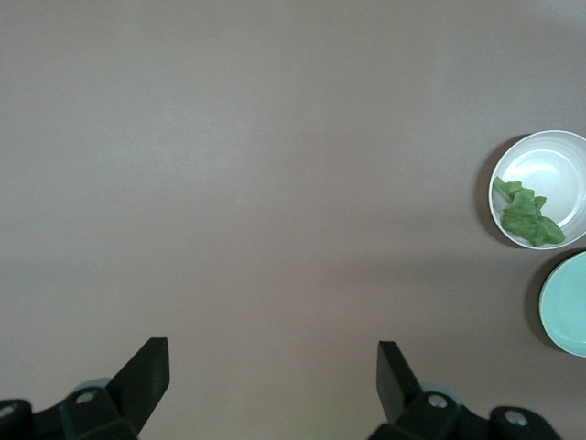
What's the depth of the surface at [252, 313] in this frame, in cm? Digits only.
64.3
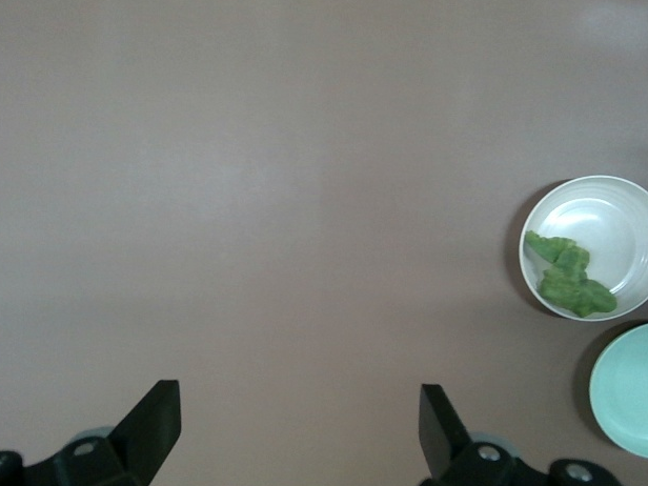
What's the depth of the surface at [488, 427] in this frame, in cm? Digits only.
59.3
